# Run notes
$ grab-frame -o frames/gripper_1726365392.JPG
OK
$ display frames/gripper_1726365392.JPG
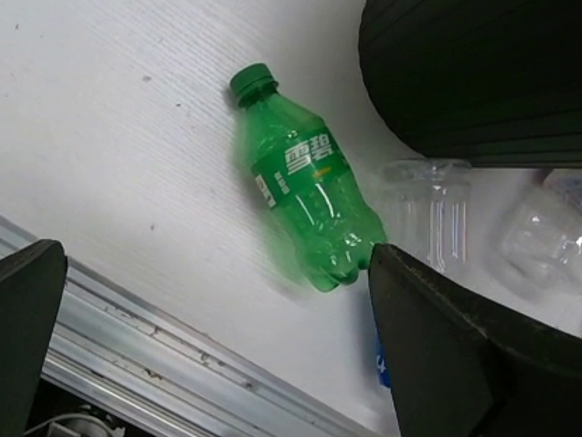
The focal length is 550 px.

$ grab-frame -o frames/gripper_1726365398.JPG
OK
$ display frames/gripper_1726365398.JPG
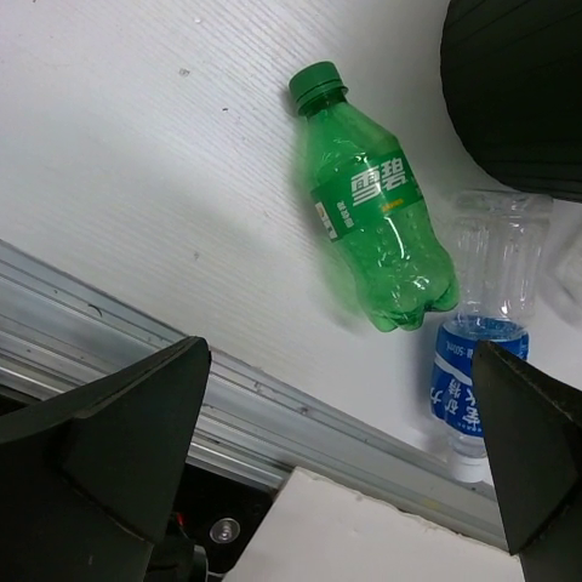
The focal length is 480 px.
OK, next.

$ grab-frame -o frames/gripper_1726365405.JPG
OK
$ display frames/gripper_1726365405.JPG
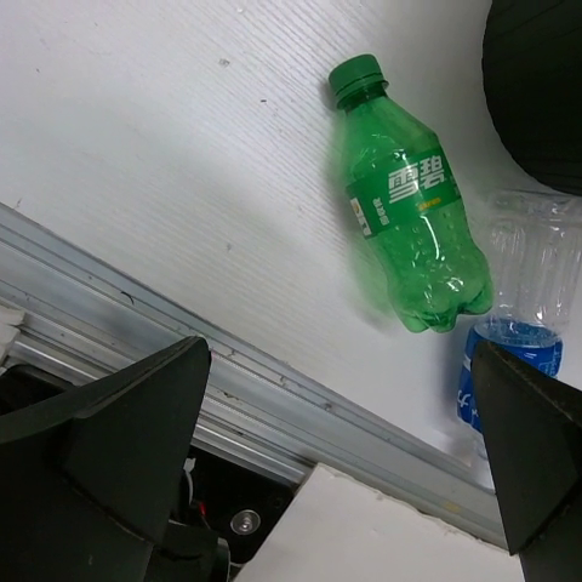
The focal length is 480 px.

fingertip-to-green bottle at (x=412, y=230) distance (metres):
0.125
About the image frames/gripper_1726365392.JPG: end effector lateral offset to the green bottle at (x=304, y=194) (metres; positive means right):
+0.049
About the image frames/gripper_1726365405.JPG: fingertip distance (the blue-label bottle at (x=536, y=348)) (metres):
0.193
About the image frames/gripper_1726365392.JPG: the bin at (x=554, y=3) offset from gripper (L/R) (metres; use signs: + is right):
+0.134
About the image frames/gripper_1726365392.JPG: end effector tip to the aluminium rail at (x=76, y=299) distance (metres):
0.259
